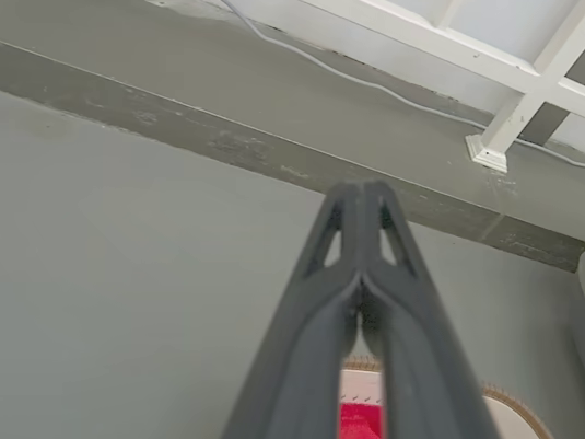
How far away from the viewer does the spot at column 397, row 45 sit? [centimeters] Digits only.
103.8
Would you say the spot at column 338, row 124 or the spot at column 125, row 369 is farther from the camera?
spot at column 338, row 124
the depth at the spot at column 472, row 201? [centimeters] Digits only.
82.8
